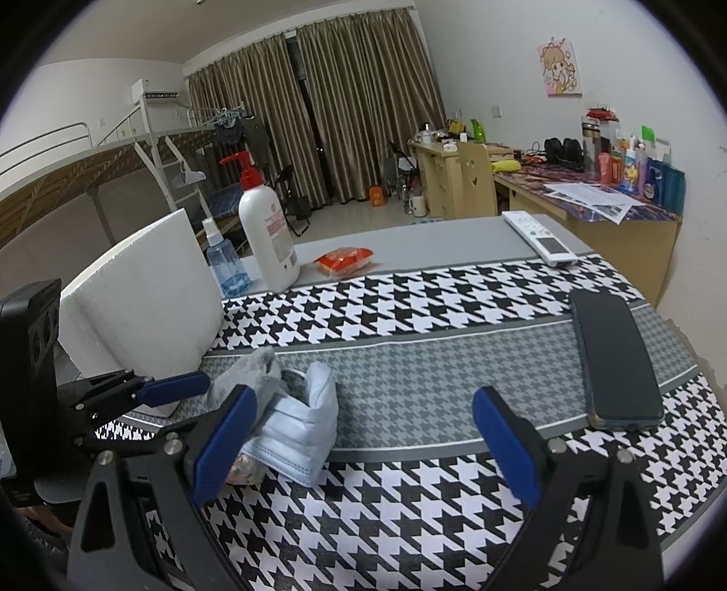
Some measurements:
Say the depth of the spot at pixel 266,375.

~0.16m

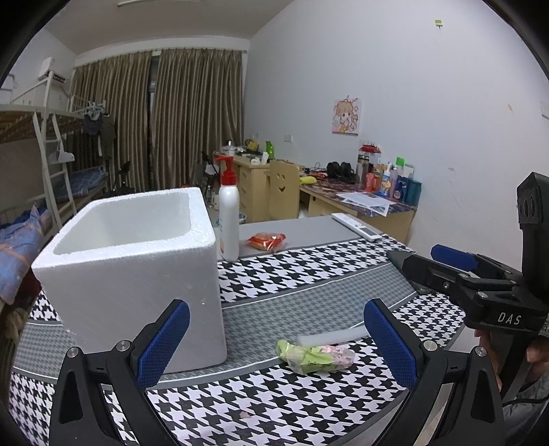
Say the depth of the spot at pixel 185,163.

~3.29m

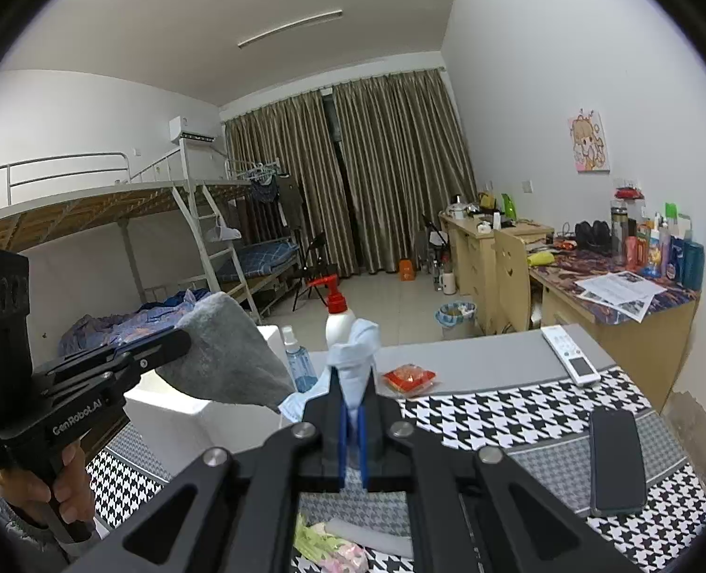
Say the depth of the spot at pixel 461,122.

~3.13m

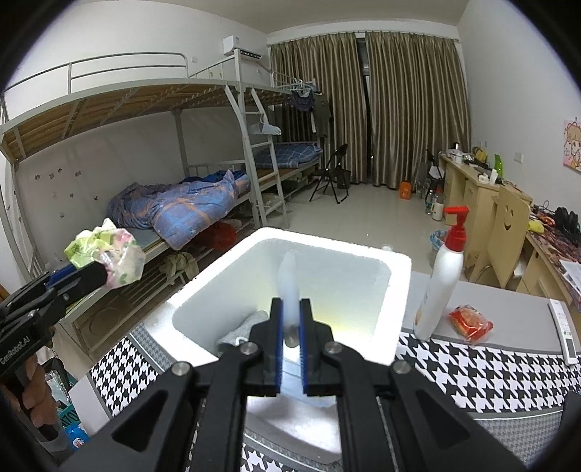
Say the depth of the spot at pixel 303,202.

~2.93m

